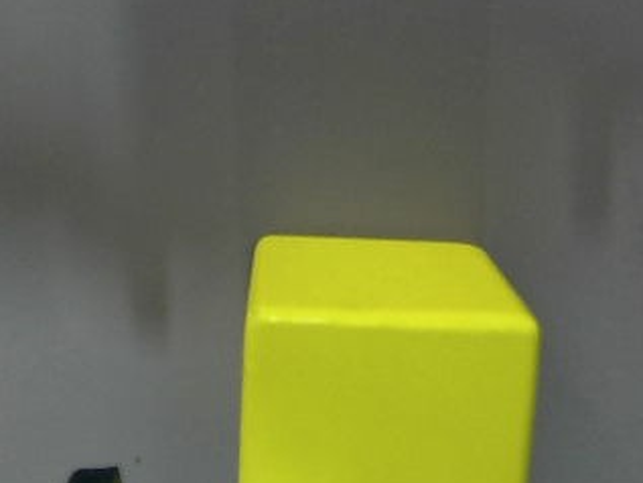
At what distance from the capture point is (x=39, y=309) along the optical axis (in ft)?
0.688

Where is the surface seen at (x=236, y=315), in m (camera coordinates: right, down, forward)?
(-0.019, 0.016, 0.211)

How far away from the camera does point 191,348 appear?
213 mm

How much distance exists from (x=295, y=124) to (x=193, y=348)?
5.5 centimetres

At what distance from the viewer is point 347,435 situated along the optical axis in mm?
164

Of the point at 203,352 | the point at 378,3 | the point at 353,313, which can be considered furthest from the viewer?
the point at 203,352

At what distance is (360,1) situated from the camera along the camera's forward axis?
19.3 cm

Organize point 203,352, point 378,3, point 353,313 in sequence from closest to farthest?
point 353,313, point 378,3, point 203,352

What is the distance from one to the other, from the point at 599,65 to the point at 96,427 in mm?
136

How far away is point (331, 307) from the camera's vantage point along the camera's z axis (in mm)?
163

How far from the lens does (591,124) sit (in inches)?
7.89

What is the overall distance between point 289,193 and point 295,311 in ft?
0.160

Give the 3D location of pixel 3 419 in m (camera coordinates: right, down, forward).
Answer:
(-0.072, 0.040, 0.216)

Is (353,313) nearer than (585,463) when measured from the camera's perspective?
Yes

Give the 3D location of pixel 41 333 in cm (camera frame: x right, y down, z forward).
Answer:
(-6.2, 2.0, 21.1)

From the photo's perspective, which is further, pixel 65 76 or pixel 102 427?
pixel 102 427

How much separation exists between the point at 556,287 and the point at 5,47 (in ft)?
0.422

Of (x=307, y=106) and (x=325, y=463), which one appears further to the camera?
(x=307, y=106)

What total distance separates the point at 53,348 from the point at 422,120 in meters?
0.095

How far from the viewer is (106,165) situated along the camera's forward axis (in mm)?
201

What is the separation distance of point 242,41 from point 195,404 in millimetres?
82

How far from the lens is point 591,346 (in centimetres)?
21.5

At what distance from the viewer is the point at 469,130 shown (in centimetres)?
20.1
